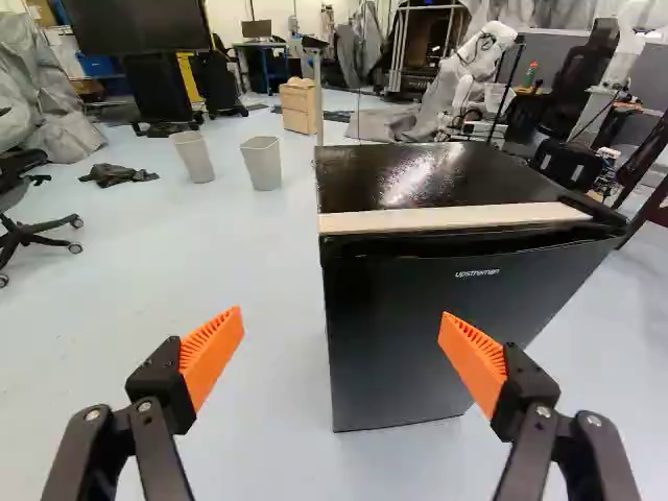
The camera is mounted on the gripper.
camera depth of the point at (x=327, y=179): 0.49 metres.
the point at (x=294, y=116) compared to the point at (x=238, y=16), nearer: The point at (x=294, y=116).
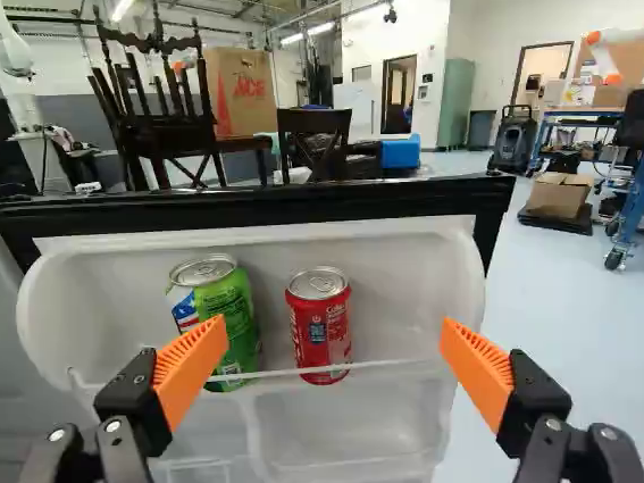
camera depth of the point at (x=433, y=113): 6.16 metres.
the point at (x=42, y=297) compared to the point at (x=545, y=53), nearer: The point at (x=42, y=297).
